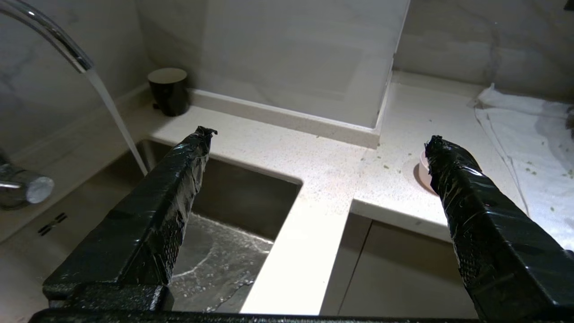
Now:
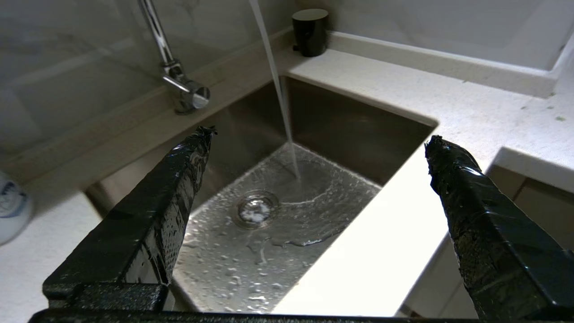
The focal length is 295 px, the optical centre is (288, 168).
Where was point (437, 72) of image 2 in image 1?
[294, 128]
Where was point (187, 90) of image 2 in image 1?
[17, 186]
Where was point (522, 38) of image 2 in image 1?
[351, 104]
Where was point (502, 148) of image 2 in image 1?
[353, 200]
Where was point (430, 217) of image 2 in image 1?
[309, 286]
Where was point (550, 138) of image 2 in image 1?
[382, 186]
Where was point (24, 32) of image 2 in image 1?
out of view
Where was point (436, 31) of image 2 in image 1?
[288, 94]
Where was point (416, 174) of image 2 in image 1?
[292, 242]
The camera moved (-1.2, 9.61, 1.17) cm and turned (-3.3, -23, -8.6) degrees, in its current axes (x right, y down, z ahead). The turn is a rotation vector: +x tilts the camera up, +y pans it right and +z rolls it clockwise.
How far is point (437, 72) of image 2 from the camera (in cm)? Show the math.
Match in image 1: (294, 128)
Lens distortion: small
Without the rotation = (294, 128) rotated by (3.3, 23, 8.6) degrees = (429, 117)
Shift in y = 117 − 72 = 45 px
Pixels from centre = 117 − 168 = -51 px
Depth = (focal length × move down − pixels from centre × move ahead) / shift = (295 × 9.61 − (-51) × 1.17) / 45 = (2834.95 − (-59.67)) / 45 = 2894.62 / 45 = 64.3 cm
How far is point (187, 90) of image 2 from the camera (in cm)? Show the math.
Match in image 1: (17, 186)
Lens distortion: small
Without the rotation = (17, 186) rotated by (3.3, 23, 8.6) degrees = (184, 143)
Shift in y = 143 − 90 = 53 px
Pixels from centre = 143 − 168 = -25 px
Depth = (focal length × move down − pixels from centre × move ahead) / shift = (295 × 9.61 − (-25) × 1.17) / 53 = (2834.95 − (-29.25)) / 53 = 2864.2 / 53 = 54.0 cm
